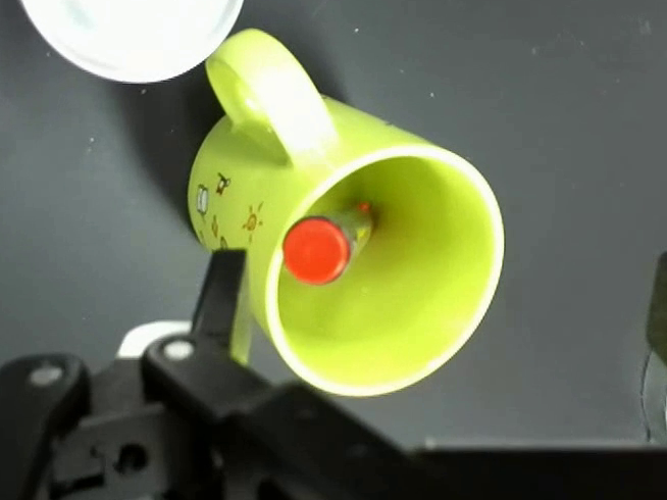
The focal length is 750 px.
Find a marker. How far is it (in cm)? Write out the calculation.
Position in the image: (325, 238)
Edge pixels: (322, 215), (337, 277)
Size in pixels = √((337 − 322)² + (277 − 215)²) = 64 px
True size ≈ 1.7 cm
Distance from the camera = focal length × true size / size in pixels = 750 × 1.7 / 64 = 19.9 cm
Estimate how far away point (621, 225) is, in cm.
41.5
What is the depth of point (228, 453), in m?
0.10
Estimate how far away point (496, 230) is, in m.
0.25
